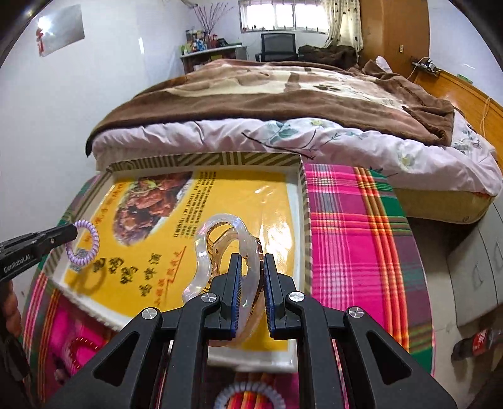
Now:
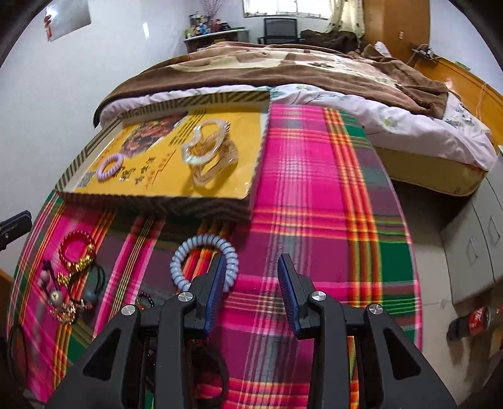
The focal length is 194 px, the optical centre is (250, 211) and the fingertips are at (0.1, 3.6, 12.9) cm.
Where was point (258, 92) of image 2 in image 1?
[284, 154]
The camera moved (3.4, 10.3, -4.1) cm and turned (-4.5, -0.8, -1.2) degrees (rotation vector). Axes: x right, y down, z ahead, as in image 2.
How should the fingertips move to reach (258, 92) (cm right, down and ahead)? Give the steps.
In image 1: (284, 154)
Lens distortion: too large to triangulate
Depth by eye ~ 27.0 cm
Right of the camera ~ 1.4 cm
Down from the camera ~ -19.0 cm
From the fingertips = (right, down, depth) - fingertips = (1.4, -19.0, 27.0) - (0.1, 3.6, 12.9) = (1.3, -22.6, 14.1) cm
Is that point where the fingertips would close? no
